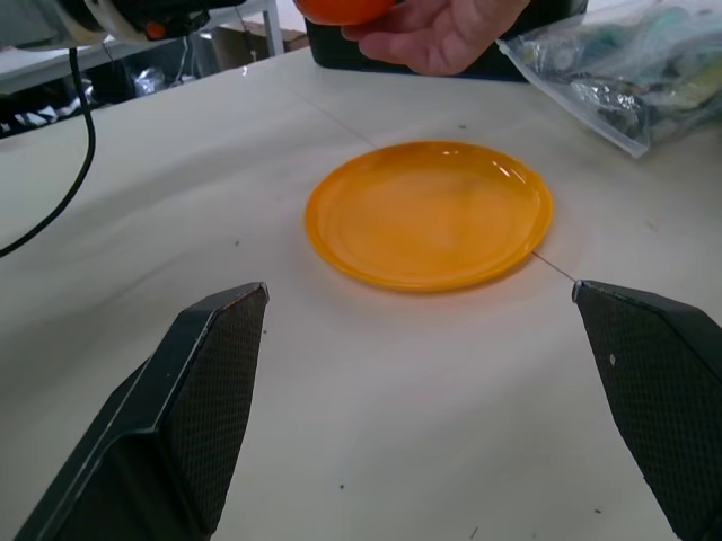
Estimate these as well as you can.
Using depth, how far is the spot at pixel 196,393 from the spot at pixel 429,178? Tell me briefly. Going straight from the spot at pixel 196,393 to the spot at pixel 429,178 covers 38.2 cm.
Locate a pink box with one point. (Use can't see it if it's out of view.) can't see it
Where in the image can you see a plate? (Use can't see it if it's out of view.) 430,212
